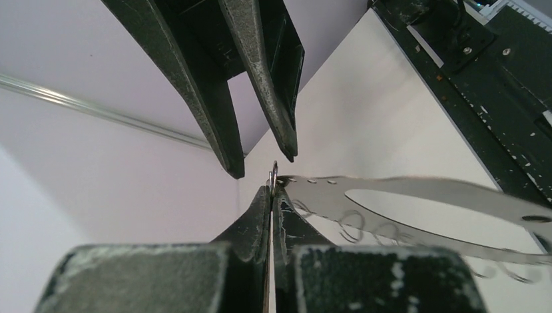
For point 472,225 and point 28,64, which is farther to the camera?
point 28,64

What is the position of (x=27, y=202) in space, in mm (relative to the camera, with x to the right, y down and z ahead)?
(-599, 111, 683)

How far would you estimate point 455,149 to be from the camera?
0.432m

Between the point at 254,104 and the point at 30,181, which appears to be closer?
the point at 30,181

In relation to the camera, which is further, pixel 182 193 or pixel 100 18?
pixel 182 193

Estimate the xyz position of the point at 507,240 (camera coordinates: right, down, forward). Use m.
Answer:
(0.283, 0.103, 0.347)

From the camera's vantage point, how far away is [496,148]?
0.388 m

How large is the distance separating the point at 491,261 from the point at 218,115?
1.296 ft

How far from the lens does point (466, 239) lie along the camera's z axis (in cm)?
38.4

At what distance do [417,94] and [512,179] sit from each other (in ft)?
0.710

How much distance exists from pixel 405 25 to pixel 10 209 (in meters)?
0.911

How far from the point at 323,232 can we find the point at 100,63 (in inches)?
30.26

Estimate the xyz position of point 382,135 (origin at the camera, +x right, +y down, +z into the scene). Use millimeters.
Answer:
(208, -40, 559)

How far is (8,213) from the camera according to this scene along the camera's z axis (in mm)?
652

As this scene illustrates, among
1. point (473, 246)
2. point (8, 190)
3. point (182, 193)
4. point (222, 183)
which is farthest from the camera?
point (222, 183)

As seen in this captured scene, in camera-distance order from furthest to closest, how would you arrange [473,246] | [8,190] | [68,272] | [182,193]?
[182,193] → [8,190] → [473,246] → [68,272]

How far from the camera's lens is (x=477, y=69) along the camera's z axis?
43.3cm

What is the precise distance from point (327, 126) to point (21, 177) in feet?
2.540

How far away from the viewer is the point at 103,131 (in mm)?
900

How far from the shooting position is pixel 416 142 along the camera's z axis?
1.615 feet

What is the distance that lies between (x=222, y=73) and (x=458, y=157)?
397mm

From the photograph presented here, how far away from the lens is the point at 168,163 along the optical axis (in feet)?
3.179

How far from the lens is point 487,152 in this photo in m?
0.396
